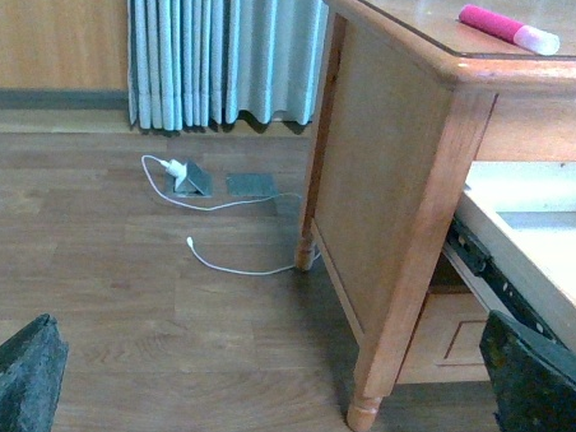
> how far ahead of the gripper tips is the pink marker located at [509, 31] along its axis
0.372 m.
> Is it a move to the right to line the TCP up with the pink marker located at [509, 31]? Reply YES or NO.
YES.
